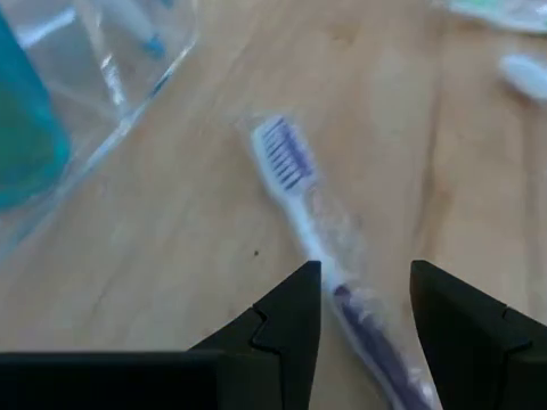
Question: Looking down the gripper's axis, how far ahead of the tips is the wrapped purple toothbrush near (303, 216)?
Answer: 2.4 cm

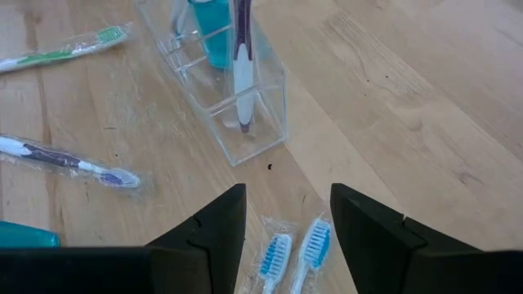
Question: Looking down the gripper's axis, how far ahead of the tips is the teal bottle near (214, 28)?
Answer: 14.8 cm

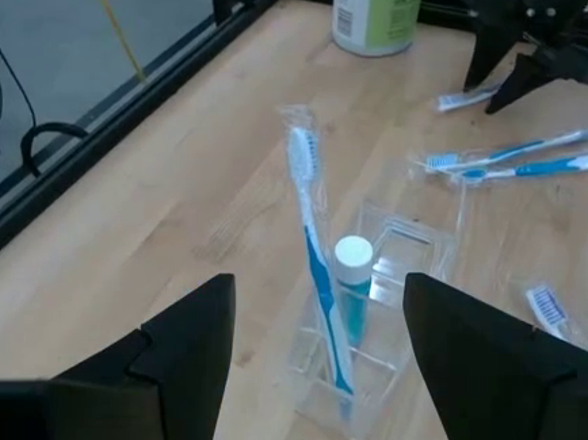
Question: Looking down the gripper's axis, how far ahead of the tips is the white cap near (354, 253)?
Answer: 13.9 cm

